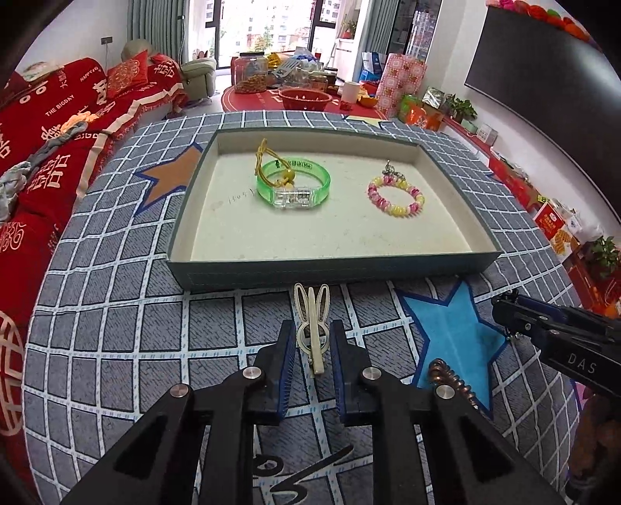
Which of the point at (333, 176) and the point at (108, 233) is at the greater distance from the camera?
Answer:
The point at (333, 176) is further away.
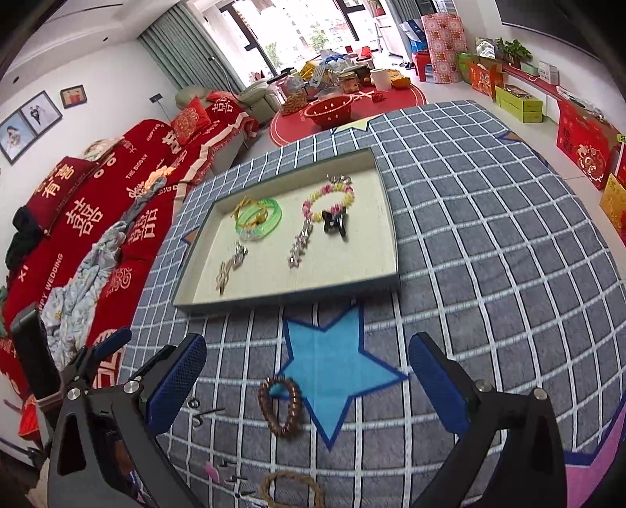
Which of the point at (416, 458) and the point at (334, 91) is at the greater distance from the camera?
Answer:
The point at (334, 91) is further away.
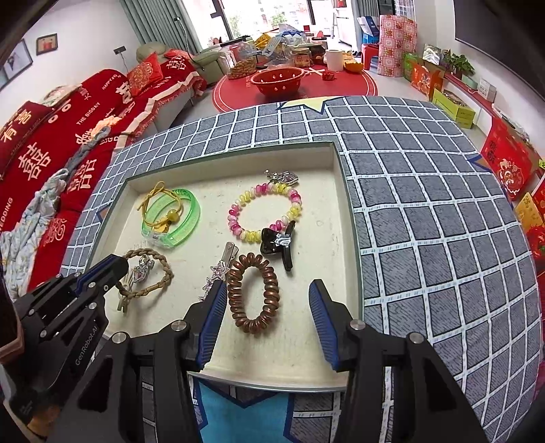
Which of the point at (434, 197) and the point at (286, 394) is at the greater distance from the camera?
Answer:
The point at (434, 197) is further away.
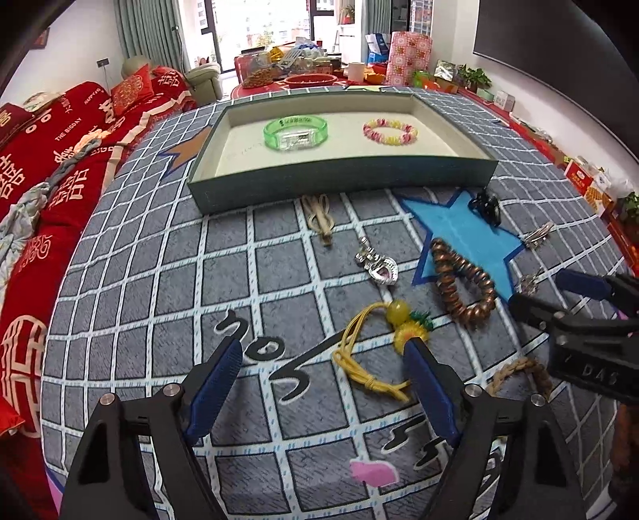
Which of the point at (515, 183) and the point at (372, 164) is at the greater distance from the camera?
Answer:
The point at (515, 183) is further away.
